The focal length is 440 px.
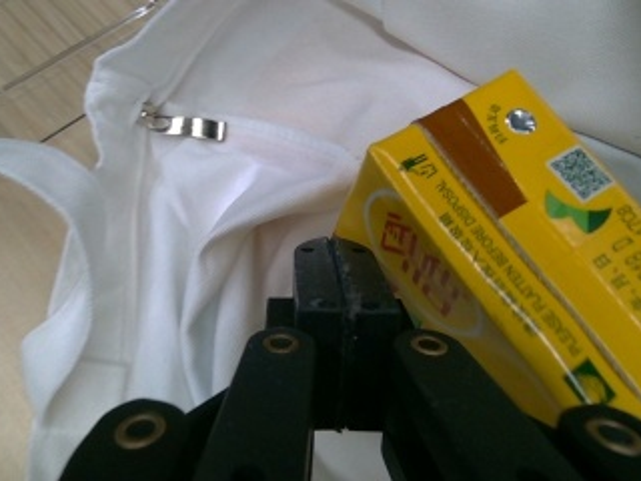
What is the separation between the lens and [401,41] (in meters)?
0.19

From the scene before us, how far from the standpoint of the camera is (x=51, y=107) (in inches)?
7.70

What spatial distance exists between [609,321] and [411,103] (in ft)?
0.37

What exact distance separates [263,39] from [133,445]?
0.586ft

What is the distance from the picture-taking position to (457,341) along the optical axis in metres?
0.07

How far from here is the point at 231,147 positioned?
0.589 ft

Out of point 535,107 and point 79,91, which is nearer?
point 535,107

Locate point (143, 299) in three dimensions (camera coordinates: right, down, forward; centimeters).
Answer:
(-6.2, 2.1, 14.9)

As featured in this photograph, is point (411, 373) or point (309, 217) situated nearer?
point (411, 373)

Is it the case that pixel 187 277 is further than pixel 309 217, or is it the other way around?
pixel 309 217

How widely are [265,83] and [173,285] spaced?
0.10m

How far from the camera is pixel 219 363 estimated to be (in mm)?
135

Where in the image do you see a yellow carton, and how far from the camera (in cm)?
(523,241), 8.3 cm

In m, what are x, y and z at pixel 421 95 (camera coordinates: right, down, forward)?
(0.039, -0.056, 0.172)

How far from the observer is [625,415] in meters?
0.06

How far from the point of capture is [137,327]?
0.477 feet

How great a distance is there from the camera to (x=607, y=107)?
163 mm

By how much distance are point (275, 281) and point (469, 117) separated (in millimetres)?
105

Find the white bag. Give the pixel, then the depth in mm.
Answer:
[263, 201], 143 mm
